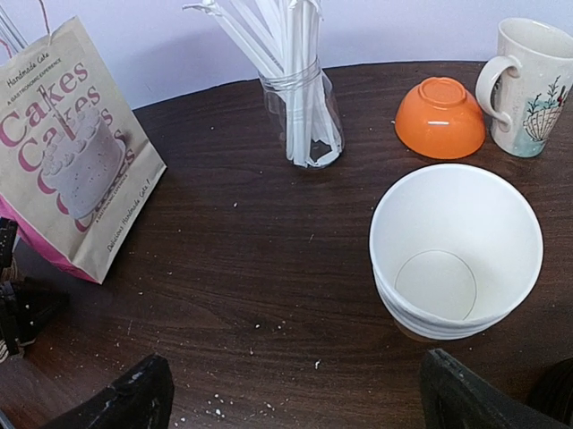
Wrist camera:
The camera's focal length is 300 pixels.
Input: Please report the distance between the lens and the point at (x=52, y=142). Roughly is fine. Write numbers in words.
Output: twenty-five centimetres
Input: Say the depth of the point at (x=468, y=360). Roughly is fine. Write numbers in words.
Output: twenty centimetres
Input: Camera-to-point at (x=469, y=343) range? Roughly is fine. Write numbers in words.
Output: twenty centimetres
